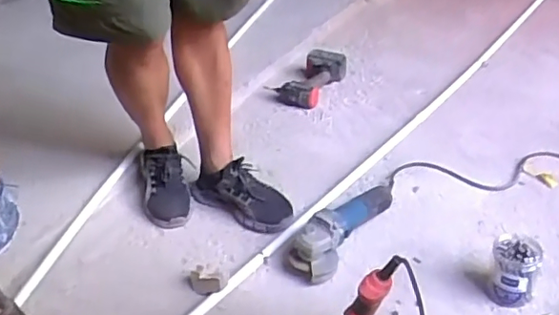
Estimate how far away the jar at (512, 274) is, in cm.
101.3
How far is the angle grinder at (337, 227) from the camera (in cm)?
116.9
